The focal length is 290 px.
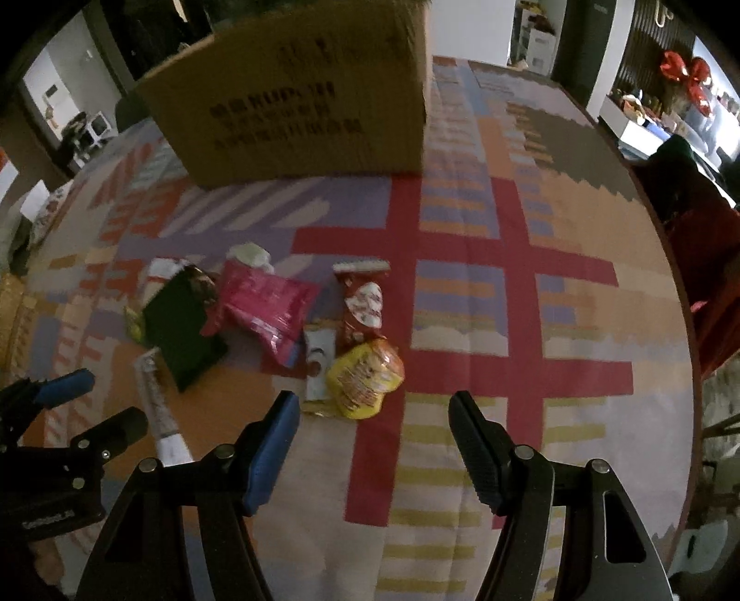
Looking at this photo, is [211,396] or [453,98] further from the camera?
[453,98]

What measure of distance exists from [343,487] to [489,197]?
0.779ft

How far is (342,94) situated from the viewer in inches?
5.79

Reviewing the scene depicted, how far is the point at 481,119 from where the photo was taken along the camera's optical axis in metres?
0.259

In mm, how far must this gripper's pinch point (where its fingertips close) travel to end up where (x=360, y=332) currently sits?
40

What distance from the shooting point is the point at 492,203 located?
20.6cm

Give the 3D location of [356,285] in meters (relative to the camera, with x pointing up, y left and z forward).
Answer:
(0.020, 0.011, 0.167)

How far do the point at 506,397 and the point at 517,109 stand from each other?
37.0 centimetres

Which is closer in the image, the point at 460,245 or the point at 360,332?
the point at 360,332

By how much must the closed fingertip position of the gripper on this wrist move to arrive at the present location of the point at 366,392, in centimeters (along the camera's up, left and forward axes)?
(-0.2, 0.5, 1.6)

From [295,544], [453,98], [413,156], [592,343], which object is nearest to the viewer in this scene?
[295,544]

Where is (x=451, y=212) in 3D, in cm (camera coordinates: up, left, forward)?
(8.1, -5.9, 20.4)

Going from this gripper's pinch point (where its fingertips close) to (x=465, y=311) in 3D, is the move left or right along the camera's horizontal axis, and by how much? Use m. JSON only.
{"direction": "right", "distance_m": 0.056}

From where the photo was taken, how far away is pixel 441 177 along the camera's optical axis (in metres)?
0.220

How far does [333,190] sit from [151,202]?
0.845 feet

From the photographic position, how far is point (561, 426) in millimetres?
141

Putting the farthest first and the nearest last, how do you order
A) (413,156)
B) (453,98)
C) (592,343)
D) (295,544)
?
(453,98) → (413,156) → (592,343) → (295,544)

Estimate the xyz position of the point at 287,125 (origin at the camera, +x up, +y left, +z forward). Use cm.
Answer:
(14.7, 6.6, 17.3)

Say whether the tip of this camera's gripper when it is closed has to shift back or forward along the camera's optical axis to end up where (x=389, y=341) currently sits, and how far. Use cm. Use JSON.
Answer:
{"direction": "forward", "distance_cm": 4.1}

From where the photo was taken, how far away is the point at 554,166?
8.82 inches

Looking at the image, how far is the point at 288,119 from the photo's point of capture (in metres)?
0.168

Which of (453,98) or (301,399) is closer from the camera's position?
(301,399)

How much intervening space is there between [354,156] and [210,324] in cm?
16.6

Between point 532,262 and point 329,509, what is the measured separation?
0.212m

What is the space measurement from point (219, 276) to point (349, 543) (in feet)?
0.640

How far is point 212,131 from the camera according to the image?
17.2cm

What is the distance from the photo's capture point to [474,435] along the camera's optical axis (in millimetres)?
83
